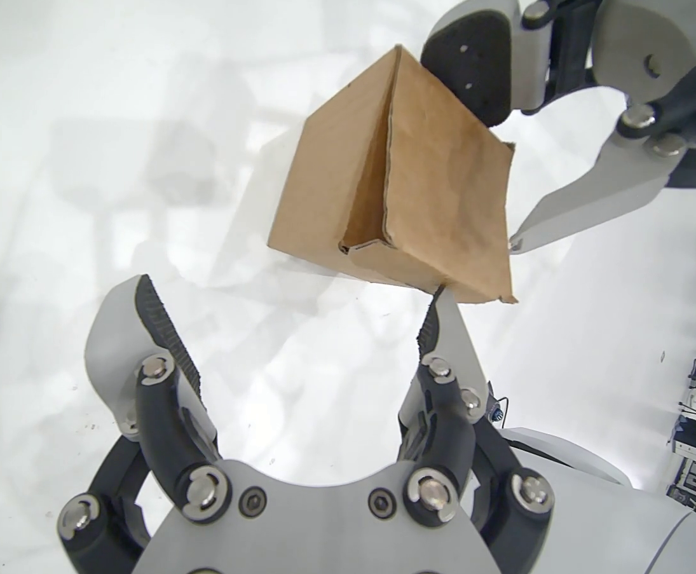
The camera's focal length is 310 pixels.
From the camera's viewpoint, the farther of the spot at pixel (111, 236) and the carton at (417, 182) is the spot at pixel (111, 236).
The distance from the camera to the spot at pixel (32, 377) is 12 centimetres.
The camera is separated from the spot at pixel (227, 204) by 16 centimetres.
In this image, the depth of the spot at pixel (634, 367) is roughly 305 centimetres.
